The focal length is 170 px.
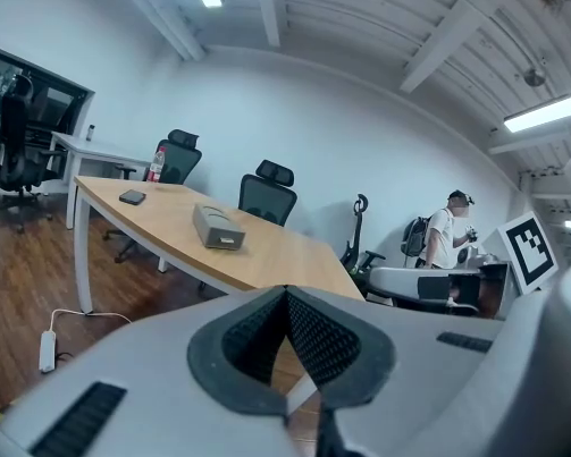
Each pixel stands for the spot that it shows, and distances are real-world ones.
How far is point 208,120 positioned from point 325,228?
2.003 meters

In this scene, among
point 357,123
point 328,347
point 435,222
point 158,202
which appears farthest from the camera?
point 357,123

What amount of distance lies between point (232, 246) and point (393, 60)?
270.6cm

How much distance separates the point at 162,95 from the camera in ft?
5.573

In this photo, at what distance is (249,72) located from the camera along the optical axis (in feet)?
5.380

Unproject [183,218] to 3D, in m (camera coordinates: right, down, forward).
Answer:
(-0.400, -0.032, 0.611)

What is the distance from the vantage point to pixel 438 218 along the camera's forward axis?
1.361 m

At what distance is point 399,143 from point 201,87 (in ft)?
8.868

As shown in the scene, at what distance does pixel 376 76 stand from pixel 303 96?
3.253 ft

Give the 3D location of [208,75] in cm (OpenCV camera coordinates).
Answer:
(-106.5, -206.8, 165.8)

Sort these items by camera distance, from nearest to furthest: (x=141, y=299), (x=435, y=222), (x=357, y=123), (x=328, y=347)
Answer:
(x=328, y=347)
(x=141, y=299)
(x=435, y=222)
(x=357, y=123)

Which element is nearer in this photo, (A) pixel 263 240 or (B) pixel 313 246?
(A) pixel 263 240

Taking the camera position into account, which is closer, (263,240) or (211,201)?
(263,240)

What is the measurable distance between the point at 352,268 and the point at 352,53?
2580mm

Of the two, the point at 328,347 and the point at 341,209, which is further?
the point at 341,209

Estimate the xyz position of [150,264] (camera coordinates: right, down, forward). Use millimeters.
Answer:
(-1207, 362, 1308)

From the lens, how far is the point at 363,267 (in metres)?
2.004

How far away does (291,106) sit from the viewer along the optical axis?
171.9cm

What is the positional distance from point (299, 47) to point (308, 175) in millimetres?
1719

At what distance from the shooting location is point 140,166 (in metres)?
1.567

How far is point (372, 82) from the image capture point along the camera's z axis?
1.514 m

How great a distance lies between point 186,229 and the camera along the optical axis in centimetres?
53.5

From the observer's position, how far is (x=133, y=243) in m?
1.256
